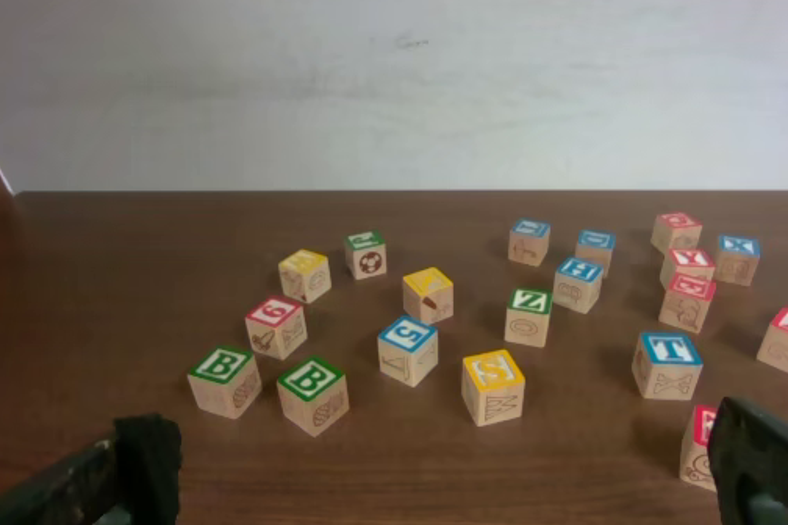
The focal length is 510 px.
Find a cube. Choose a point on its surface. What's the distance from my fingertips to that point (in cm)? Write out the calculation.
Where the fingertips would meet: at (424, 439), depth ≈ 9.5 cm
Cube: at (311, 385), depth ≈ 30.1 cm
Forward = object depth − fingertip depth = 30.1 − 9.5 = 20.6 cm
Right of the fingertips ≈ -6.9 cm
Down from the fingertips ≈ 4.1 cm
Total distance = √(forward² + right² + down²) = √(20.6² + (-6.9)² + 4.1²) = 22.1 cm
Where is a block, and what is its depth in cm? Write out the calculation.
Pixel: (493, 385)
Edge pixels: (486, 354), (500, 421)
Apparent span = √((500 − 486)² + (421 − 354)²) = 68 px
Real span ≈ 4.1 cm
Distance = focal length × real span / apparent span = 510 × 4.1 / 68 = 30.8 cm
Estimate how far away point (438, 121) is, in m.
0.587
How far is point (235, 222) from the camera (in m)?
0.565
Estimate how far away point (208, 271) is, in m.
0.476
